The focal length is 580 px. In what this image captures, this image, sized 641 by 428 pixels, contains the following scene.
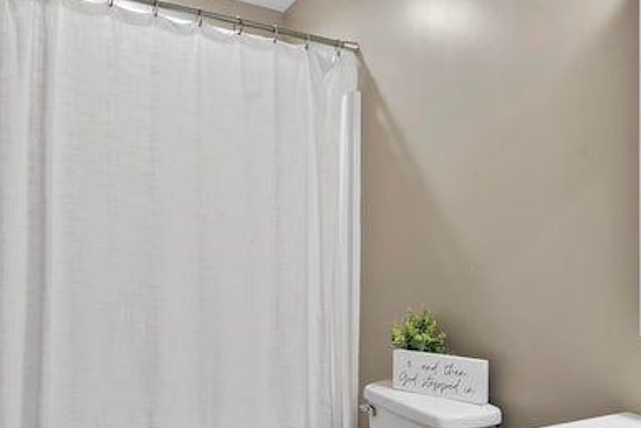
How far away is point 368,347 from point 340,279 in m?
0.28

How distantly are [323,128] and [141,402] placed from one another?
3.79ft

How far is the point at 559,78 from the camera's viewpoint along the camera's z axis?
1.43m

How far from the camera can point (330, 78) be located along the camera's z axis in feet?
7.43

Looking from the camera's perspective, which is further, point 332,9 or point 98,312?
point 332,9

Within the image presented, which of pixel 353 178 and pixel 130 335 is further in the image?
pixel 353 178

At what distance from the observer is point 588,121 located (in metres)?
1.34

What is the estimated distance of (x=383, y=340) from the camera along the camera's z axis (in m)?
2.10

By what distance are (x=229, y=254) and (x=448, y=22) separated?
3.43ft

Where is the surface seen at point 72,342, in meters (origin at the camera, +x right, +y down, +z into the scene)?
(-0.75, 0.39, 1.77)

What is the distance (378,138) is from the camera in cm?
221

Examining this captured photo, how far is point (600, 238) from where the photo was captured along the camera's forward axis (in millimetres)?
1294

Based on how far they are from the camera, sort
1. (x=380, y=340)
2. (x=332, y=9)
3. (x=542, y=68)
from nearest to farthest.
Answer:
1. (x=542, y=68)
2. (x=380, y=340)
3. (x=332, y=9)

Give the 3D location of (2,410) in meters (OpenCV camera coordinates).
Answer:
(-0.90, 0.56, 1.67)

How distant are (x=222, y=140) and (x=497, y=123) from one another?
0.93 m

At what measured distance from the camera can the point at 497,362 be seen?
1.57 meters

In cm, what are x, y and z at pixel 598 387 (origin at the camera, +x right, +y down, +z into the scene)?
(64, 40, 127)

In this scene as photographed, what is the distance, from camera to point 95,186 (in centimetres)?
184

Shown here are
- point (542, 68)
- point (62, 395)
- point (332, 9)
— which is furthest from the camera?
point (332, 9)

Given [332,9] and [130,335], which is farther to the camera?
[332,9]

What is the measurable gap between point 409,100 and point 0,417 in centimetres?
160

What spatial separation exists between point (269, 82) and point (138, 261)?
0.78m

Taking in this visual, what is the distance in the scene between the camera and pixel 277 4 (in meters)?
2.93
